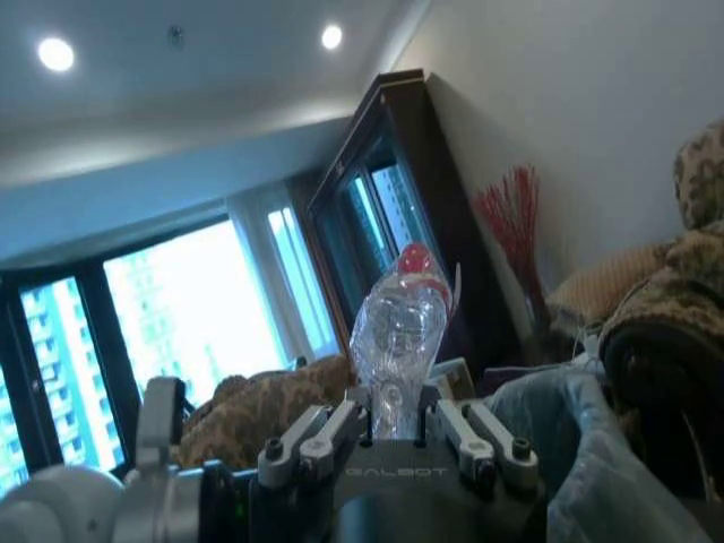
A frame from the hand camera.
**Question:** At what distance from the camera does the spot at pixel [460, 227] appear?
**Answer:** approx. 246.9 centimetres

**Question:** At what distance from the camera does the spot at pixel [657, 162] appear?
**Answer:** approx. 164.1 centimetres

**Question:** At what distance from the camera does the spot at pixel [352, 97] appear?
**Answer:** approx. 331.2 centimetres

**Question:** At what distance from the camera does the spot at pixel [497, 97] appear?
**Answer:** approx. 224.4 centimetres

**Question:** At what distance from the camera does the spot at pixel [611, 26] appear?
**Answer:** approx. 168.5 centimetres

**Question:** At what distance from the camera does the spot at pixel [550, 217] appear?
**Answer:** approx. 211.4 centimetres

